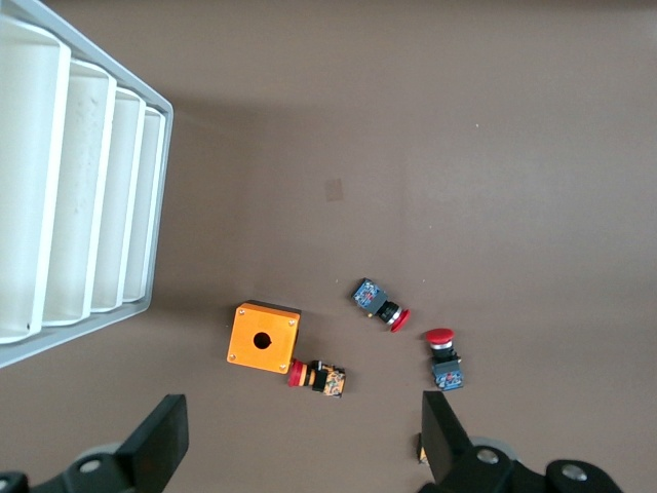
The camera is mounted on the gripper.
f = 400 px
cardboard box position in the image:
not visible
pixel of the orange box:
(263, 337)
